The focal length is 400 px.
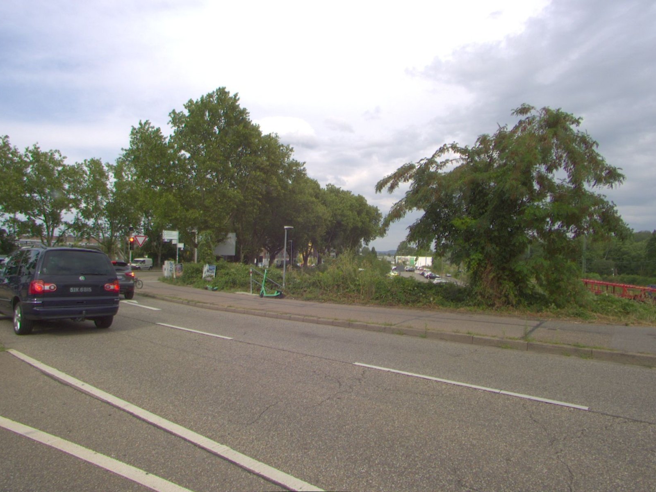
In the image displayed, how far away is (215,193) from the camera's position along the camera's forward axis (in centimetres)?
4380

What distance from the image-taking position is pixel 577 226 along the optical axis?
10.9 meters

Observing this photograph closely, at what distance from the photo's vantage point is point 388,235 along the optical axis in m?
13.2

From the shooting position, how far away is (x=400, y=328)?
30.8ft

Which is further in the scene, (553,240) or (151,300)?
(151,300)

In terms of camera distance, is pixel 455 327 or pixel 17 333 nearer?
pixel 17 333

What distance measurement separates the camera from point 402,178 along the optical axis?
48.4 ft

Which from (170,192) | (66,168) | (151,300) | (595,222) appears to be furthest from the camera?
(66,168)

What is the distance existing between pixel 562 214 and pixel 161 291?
55.1ft

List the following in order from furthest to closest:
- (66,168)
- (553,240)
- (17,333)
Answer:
(66,168), (553,240), (17,333)

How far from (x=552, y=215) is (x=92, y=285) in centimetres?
1114

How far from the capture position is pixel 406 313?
462 inches

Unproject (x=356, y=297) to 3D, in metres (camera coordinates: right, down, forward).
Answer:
(1.05, 1.82, 14.97)

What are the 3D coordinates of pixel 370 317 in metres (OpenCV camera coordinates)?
(1.12, 1.83, 10.68)

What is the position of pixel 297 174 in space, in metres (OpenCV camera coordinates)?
(-5.33, -11.69, 68.34)

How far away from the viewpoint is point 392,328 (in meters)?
9.45

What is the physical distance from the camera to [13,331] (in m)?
7.72

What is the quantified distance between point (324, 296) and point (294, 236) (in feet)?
158

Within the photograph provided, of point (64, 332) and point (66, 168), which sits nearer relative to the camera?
point (64, 332)

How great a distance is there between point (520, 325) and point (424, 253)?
3428 mm

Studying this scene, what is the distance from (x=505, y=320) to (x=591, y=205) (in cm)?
338

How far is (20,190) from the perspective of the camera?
41616 millimetres

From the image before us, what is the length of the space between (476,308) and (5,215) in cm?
4974
